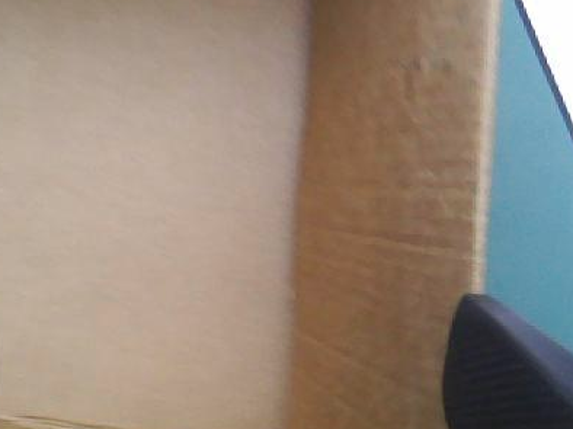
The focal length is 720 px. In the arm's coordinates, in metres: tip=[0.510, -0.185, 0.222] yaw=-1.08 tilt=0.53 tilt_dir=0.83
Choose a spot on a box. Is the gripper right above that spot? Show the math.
Box: at (156, 90)
Spot straight below the gripper: (287, 291)
Gap right in the image ~ -0.052 m
Gap up in the image ~ 0.077 m
Image right, in the arm's axes = (cos(yaw), sin(yaw)) = (cos(-1.08), sin(-1.08)) = (0.471, -0.882)
Image up, in the arm's axes = (-sin(yaw), cos(yaw)) = (0.882, 0.471)
Move = gap right * image right + gap up * image up = -0.052 * (0.471, -0.882) + 0.077 * (0.882, 0.471) = (0.043, 0.082) m
New position = tip + move = (0.510, -0.185) + (0.043, 0.082) = (0.553, -0.103) m
Length of the move = sqrt(0.043**2 + 0.082**2) = 0.093 m
Lined up (within 0.02 m)? 0.093 >= 0.02, so no
